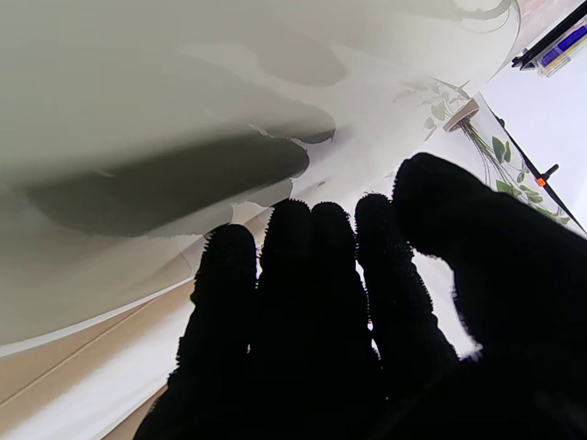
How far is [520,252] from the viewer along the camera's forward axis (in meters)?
0.058

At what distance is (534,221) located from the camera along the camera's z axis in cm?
6.0

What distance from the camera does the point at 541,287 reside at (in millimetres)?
55

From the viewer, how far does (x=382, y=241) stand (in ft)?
0.349

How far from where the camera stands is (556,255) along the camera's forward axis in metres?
0.055

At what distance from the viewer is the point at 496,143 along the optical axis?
3.669 feet

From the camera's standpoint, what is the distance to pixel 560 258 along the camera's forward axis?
5.5cm

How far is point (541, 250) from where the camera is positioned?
5.7 cm
